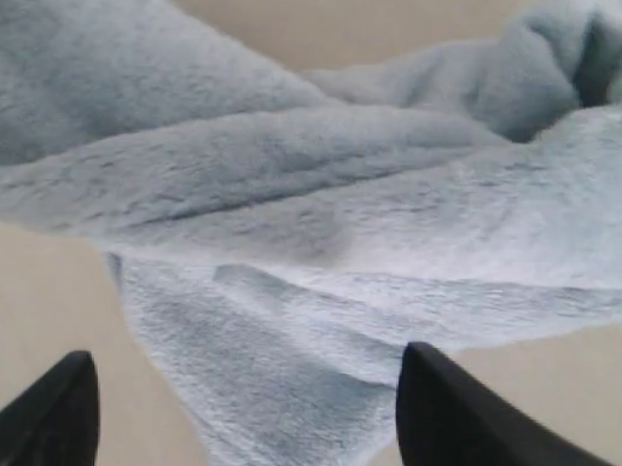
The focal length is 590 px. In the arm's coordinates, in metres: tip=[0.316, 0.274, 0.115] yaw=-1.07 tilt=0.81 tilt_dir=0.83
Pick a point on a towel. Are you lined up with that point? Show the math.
Towel: pixel (486, 249)
Where the gripper would land if it went straight down: (332, 429)
Error right in the picture ≈ 0.055 m
Error up in the picture ≈ 0.046 m
Picture right, in the arm's axes = (cos(yaw), sin(yaw)) = (cos(-1.07), sin(-1.07)) = (0.480, -0.877)
Picture up, in the arm's axes = (-sin(yaw), cos(yaw)) = (0.877, 0.480)
Move = error right * picture right + error up * picture up = 0.055 * (0.480, -0.877) + 0.046 * (0.877, 0.480) = (0.067, -0.026) m
Target = tip + move = (0.316, 0.274) + (0.067, -0.026) = (0.383, 0.248) m
Distance to move = sqrt(0.067^2 + (-0.026)^2) = 0.072 m
Lined up (within 0.02 m)? 0.072 >= 0.02, so no
